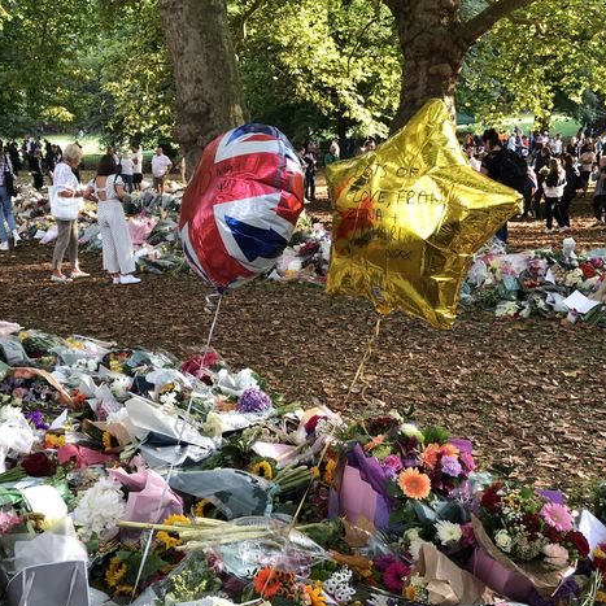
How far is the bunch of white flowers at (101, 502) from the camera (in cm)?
343.8
